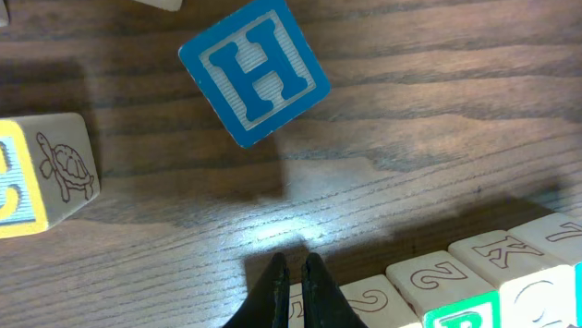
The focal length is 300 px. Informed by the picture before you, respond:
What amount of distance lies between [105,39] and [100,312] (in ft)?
0.333

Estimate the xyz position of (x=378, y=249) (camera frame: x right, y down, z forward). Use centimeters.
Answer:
(3.8, 3.7, 13.0)

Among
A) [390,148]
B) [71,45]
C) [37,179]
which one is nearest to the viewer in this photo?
[37,179]

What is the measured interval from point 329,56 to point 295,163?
0.041m

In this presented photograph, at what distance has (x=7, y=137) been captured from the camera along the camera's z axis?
7.2 centimetres

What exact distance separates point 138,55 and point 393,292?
0.424 feet

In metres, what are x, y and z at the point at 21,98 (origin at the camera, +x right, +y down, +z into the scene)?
(-0.087, -0.021, 0.097)

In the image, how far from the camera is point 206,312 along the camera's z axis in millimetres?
124

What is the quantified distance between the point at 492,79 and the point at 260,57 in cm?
10.2

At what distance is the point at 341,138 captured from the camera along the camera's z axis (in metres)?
0.117

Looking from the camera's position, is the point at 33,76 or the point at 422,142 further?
the point at 422,142

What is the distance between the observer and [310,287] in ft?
0.238

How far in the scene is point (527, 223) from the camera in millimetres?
140

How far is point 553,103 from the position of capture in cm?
12.9

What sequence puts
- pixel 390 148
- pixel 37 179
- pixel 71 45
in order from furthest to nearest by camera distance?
pixel 390 148 > pixel 71 45 > pixel 37 179

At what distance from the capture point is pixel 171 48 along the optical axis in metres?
0.101

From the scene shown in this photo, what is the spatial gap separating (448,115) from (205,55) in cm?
9.8

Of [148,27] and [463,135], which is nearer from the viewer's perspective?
[148,27]

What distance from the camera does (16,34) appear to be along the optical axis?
3.67 inches

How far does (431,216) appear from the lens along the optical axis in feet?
0.430

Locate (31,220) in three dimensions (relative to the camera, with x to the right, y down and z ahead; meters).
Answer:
(-0.067, 0.015, 0.077)

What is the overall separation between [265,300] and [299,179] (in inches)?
2.25
